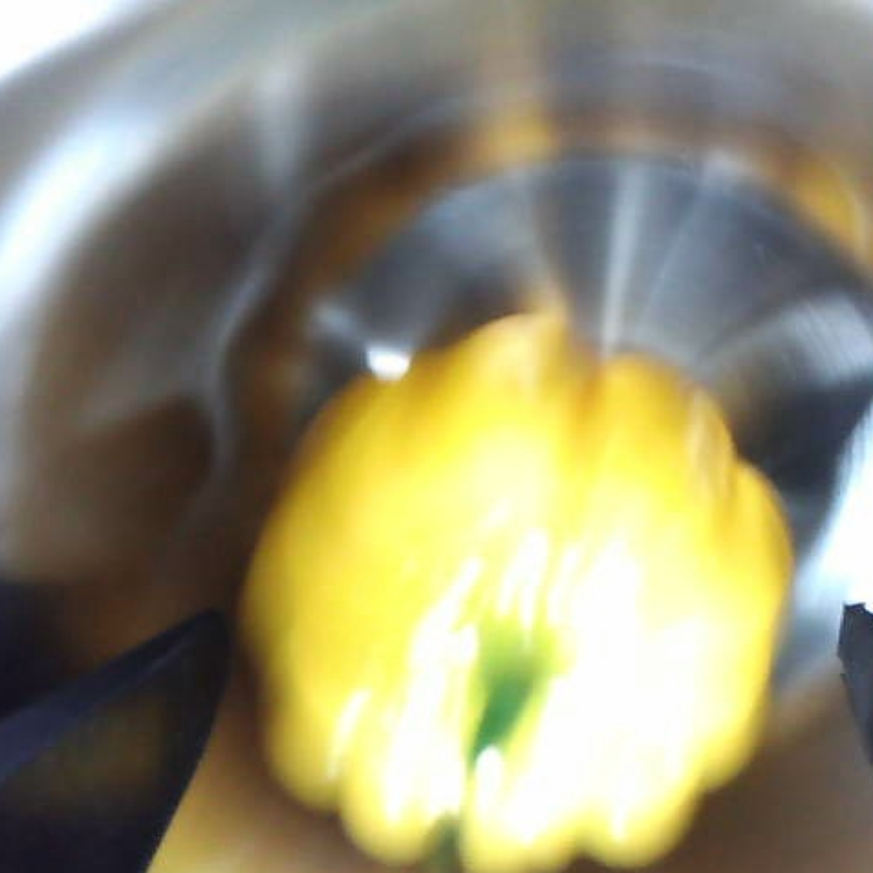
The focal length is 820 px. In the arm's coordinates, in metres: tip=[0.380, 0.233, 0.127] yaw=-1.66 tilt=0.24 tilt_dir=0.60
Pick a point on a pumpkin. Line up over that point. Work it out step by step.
Pumpkin: pixel (518, 678)
Going straight down, the gripper lands at: (539, 634)
Error right in the picture: about 0.000 m
Error up in the picture: about 0.003 m
Picture right, in the arm's axes = (cos(yaw), sin(yaw)) = (cos(-1.66), sin(-1.66)) = (-0.089, -0.996)
Picture up, in the arm's axes = (-sin(yaw), cos(yaw)) = (0.996, -0.089)
Move = error right * picture right + error up * picture up = 0.000 * (-0.089, -0.996) + 0.003 * (0.996, -0.089) = (0.003, 0.000) m
Goal = tip + move = (0.380, 0.233) + (0.003, 0.000) = (0.383, 0.233) m
Length of the move = sqrt(0.003^2 + 0.000^2) = 0.003 m
Lined up before the move (within 0.02 m)? 0.003 < 0.02, so yes
